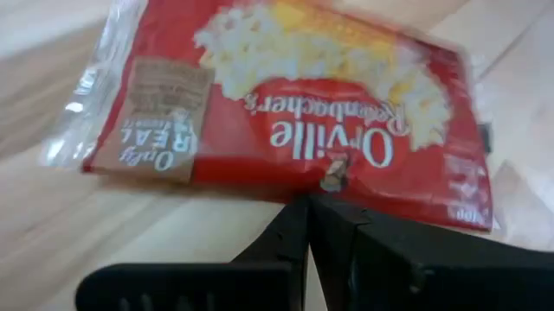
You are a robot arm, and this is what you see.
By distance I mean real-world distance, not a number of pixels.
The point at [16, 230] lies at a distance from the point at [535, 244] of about 238 mm.
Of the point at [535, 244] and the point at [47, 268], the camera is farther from the point at [535, 244].
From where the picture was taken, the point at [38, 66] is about 103 mm away.
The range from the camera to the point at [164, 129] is 100 mm.
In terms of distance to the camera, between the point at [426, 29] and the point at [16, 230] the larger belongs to the point at [426, 29].
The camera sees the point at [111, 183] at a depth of 99 mm.
